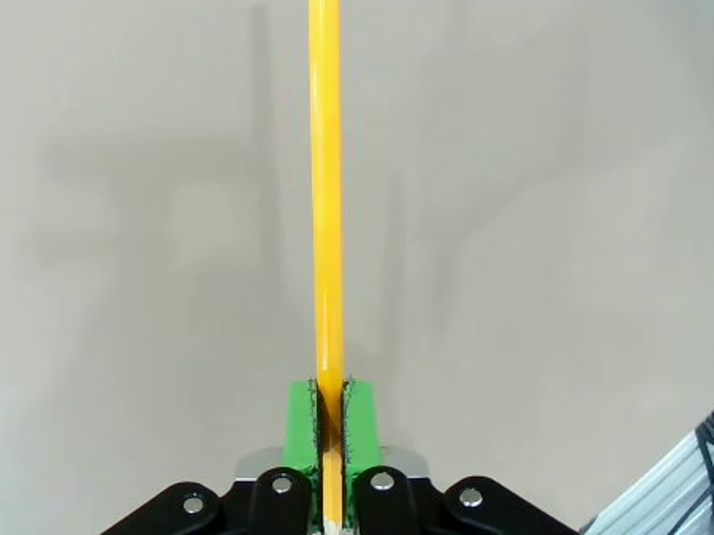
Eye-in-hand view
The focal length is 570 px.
Relative to the camera, the spot at pixel [657, 478] sits at a depth of 46.6 cm.
Between the spot at pixel [670, 500] and the spot at pixel [393, 303], the one that lies farther from the camera is the spot at pixel [670, 500].
As for the spot at pixel [198, 388] and the spot at pixel [687, 497], the farther away is the spot at pixel [687, 497].
From the spot at pixel [670, 500] to the spot at pixel [657, 478] it is 4.6 cm.
The photo places the spot at pixel [521, 40] at a depth of 20.7 cm.
The distance of the spot at pixel [432, 342] from the spot at pixel [521, 40] is about 12.8 cm.
